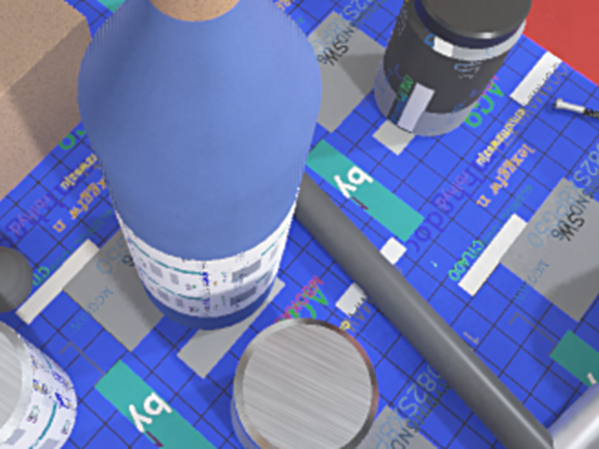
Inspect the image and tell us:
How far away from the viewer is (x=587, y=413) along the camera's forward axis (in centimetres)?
46.5

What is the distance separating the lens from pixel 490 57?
440 mm

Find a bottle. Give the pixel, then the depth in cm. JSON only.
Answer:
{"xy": [199, 115], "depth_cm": 23.9}

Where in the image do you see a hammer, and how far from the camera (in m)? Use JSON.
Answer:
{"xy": [472, 382], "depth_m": 0.463}

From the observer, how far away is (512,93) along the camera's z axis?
21.88 inches

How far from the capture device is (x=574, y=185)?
1.763ft
